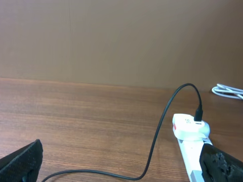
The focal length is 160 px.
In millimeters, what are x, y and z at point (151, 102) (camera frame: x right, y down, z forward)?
(95, 38, 524)

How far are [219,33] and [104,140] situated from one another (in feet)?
1.62

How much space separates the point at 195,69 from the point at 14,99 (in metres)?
0.61

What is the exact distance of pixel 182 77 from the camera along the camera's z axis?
604mm

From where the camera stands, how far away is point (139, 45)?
1.853 feet

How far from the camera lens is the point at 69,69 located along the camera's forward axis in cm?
62.0

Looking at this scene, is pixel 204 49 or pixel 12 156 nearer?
pixel 12 156

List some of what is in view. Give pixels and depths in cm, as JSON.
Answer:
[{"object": "strip", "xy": [193, 155], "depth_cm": 30.7}]

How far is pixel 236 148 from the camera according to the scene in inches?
14.08

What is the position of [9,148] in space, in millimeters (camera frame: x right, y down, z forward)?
(-225, 116, 330)

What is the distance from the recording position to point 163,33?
54.2 cm

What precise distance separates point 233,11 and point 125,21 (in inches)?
13.10

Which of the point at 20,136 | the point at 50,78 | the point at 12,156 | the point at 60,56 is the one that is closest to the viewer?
the point at 12,156

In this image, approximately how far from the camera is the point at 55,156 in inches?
12.51

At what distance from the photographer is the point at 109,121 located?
1.399 feet

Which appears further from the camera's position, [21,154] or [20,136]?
[20,136]

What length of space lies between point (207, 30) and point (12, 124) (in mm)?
625

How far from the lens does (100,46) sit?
574mm
